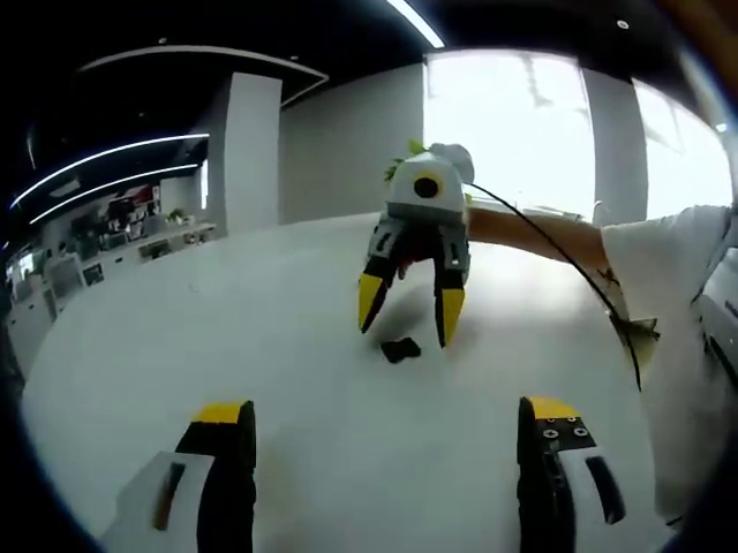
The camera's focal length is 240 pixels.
What's the distance from my viewpoint to the spot at pixel (318, 186), in millimetres? -> 3017 millimetres.
What's the distance from my viewpoint to the spot at pixel (537, 386), in millimetres? -> 156 millimetres.
What's the distance from my viewpoint to the spot at pixel (273, 258), in millimetres? -> 508 millimetres.
What's the distance from my viewpoint to the spot at pixel (279, 260), in millimetres? -> 486 millimetres.
What's the distance from my viewpoint to the spot at pixel (223, 181), in millimetres? -> 2069 millimetres.
What's the distance from my viewpoint to the spot at pixel (329, 120), in millimetres? -> 2573 millimetres.
Taking depth into account, what's the distance between the spot at pixel (270, 391) and the spot at pixel (537, 386), in millimetres? -> 209 millimetres.
What's the distance between the spot at pixel (273, 258) and the spot at pixel (329, 120), in millimetres? -> 2996 millimetres.
